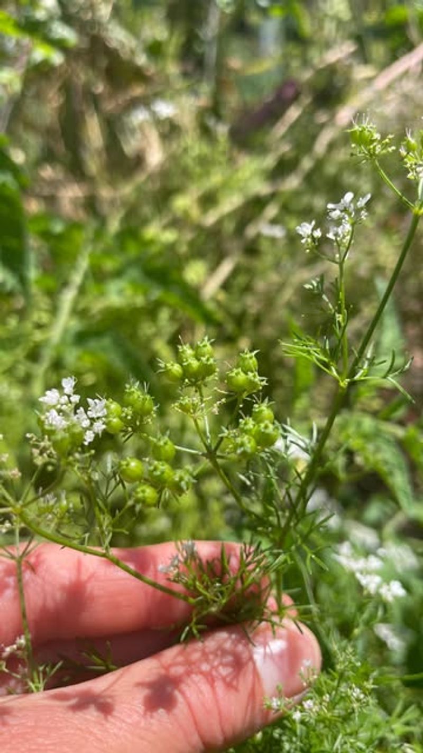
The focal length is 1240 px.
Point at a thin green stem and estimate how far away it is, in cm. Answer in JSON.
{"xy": [98, 553], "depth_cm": 24.5}
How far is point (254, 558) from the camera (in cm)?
27.2
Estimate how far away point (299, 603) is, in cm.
30.9
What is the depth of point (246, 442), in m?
0.237
